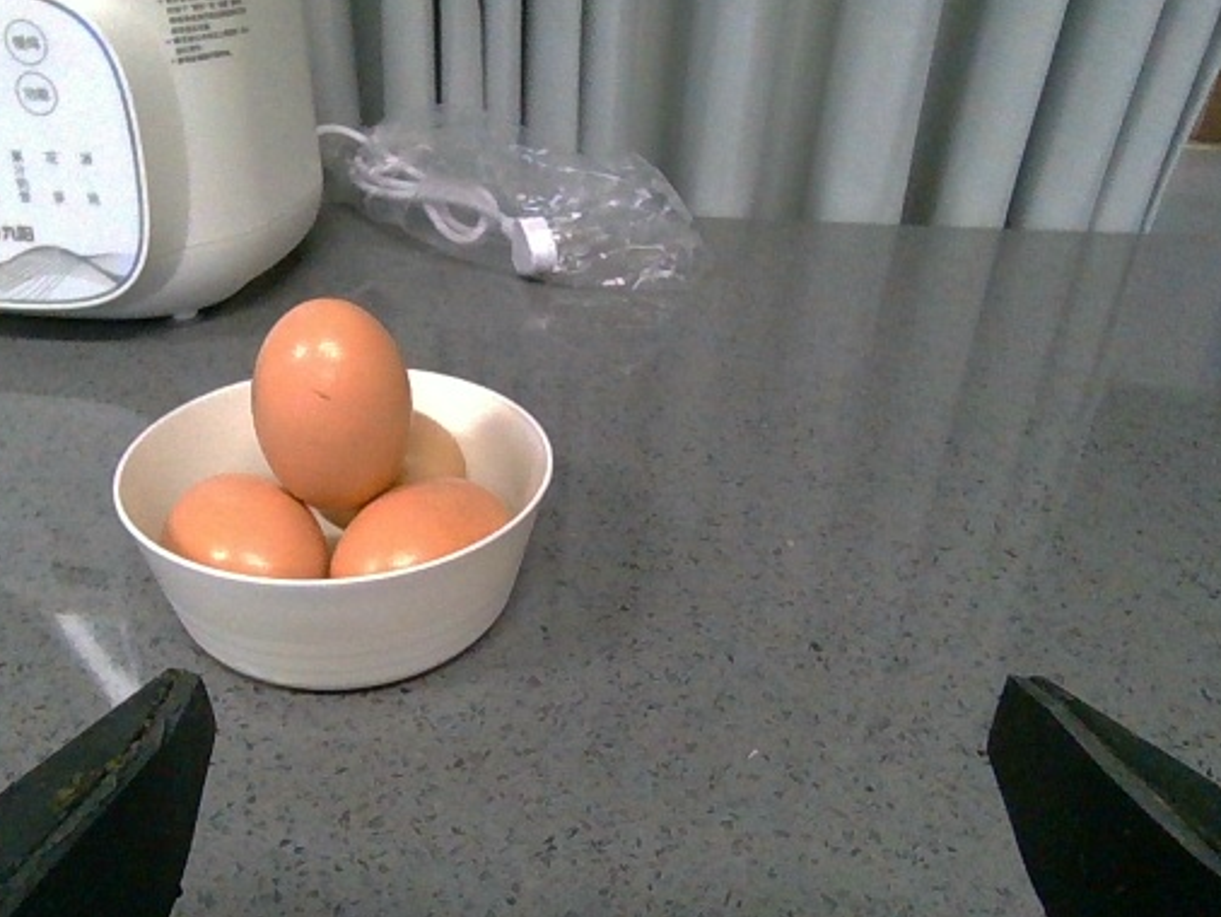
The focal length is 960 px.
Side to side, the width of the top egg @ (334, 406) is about 4 cm.
